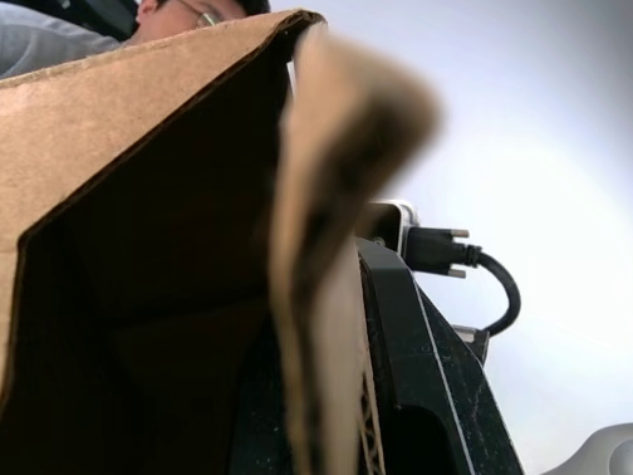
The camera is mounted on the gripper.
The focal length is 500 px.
measured distance the surface at 386,113 to the surface at 371,342 (cm): 3.1
deeper object, the surface at 211,14 vs the surface at 369,268: surface at 211,14
the surface at 35,167–the surface at 369,268 distance (cm): 4.8
